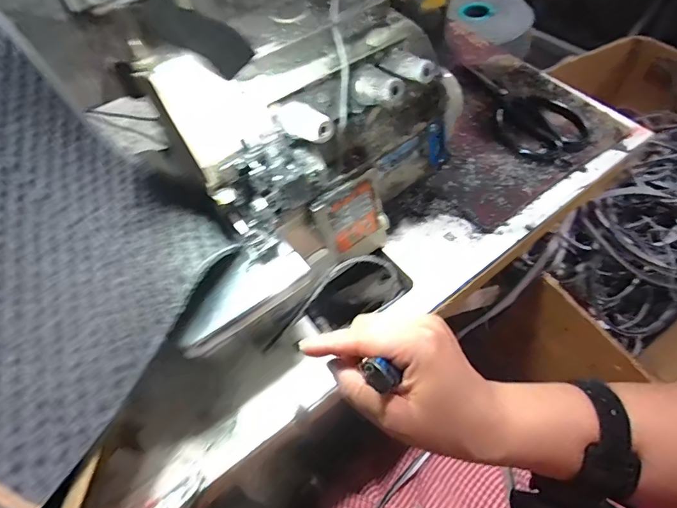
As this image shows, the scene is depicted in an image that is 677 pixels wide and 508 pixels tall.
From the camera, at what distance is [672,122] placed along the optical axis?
0.87 m

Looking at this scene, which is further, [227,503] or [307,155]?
[227,503]

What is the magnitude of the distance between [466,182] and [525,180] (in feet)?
0.23

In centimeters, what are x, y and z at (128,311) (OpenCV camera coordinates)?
(-14.5, 4.0, 30.8)

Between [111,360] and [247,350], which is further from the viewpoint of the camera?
[247,350]

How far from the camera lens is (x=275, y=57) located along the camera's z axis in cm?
31.8

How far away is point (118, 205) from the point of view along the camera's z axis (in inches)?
14.64

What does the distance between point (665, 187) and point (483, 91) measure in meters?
0.45

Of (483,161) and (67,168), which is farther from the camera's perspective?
(483,161)

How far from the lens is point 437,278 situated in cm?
54.0

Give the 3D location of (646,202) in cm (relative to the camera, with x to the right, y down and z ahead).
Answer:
(55.5, -9.3, 75.8)

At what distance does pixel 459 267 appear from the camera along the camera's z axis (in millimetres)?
512

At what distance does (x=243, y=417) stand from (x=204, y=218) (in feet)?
0.58

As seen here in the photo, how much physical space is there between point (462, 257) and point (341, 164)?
201 mm

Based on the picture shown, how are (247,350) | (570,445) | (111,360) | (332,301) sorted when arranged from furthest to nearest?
1. (332,301)
2. (247,350)
3. (111,360)
4. (570,445)

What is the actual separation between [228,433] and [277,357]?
7.8 cm

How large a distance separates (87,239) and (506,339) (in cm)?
65.6

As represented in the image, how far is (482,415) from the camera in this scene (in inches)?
10.09

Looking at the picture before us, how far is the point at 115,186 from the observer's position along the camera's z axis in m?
0.38

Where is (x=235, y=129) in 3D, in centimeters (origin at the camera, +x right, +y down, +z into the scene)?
(-7.2, -8.7, 30.4)

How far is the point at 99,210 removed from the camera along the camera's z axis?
36.4 centimetres

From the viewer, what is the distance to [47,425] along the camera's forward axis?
264 millimetres

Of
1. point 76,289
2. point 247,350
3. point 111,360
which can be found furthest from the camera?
point 247,350
